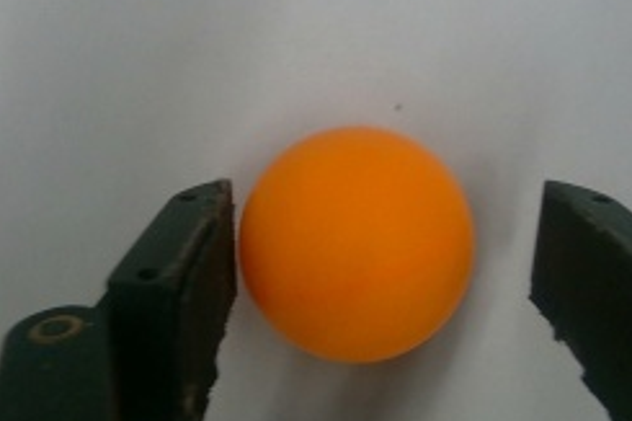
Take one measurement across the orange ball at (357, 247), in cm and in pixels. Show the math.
Actual span ≈ 3.9 cm
Endpoints: (357, 127), (357, 360)
Span in pixels = 360 - 127 = 233 px
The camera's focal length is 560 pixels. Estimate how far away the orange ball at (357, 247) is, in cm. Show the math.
Depth = focal length · actual span / span in pixels = 560 · 3.9 / 233 = 9.4 cm
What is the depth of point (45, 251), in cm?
12.0
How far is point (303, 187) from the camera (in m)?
0.091
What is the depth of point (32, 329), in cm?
6.2
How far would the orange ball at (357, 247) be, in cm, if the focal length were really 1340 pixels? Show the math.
Depth = focal length · actual span / span in pixels = 1340 · 3.9 / 233 = 22.4 cm
